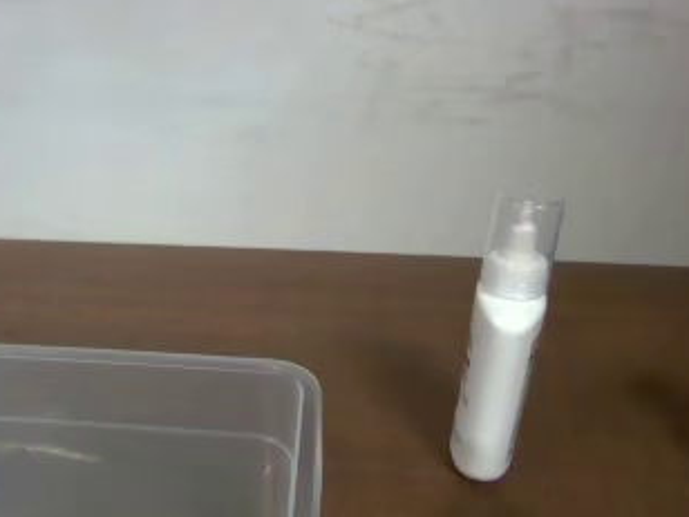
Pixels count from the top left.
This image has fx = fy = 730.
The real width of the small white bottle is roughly 0.029 m.
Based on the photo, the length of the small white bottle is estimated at 0.137 m.
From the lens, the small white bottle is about 0.319 m away.
